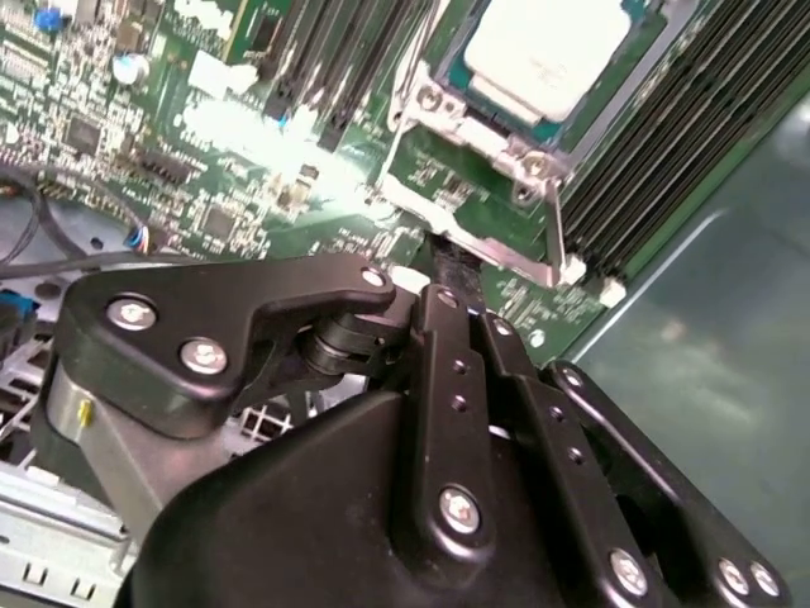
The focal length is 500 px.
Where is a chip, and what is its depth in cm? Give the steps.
Location: (82, 136)
Opposite edges: (67, 128), (97, 143)
Apparent size = √((97 - 67)² + (143 - 128)²) = 34 px
Actual size ≈ 1.2 cm
Distance = focal length × actual size / apparent size = 500 × 1.2 / 34 = 17.6 cm
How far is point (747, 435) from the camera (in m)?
0.140
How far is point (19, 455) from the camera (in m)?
0.180
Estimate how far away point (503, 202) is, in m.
0.198
